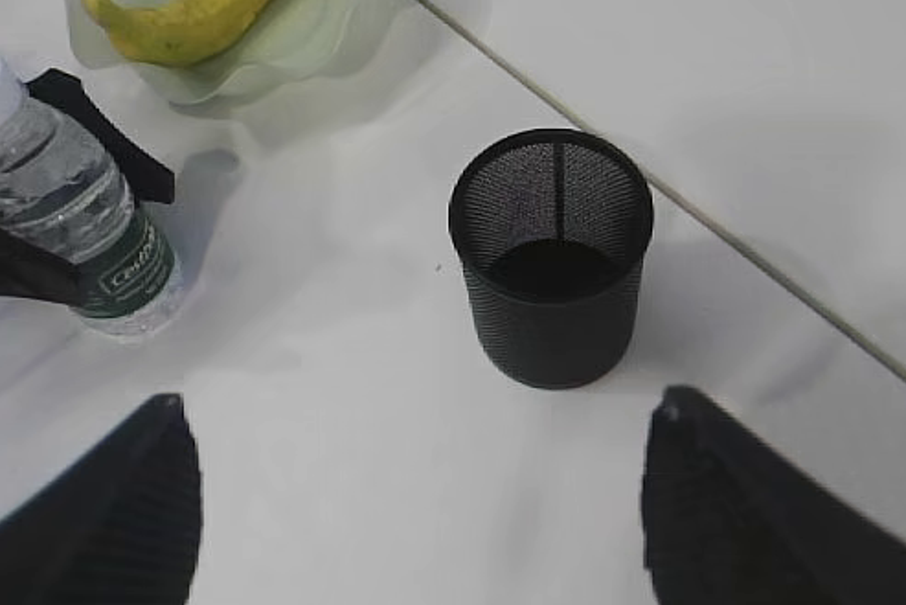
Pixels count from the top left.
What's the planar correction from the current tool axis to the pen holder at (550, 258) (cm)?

right 7.6 cm / down 13.5 cm

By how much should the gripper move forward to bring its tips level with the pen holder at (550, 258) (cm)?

around 31.5 cm

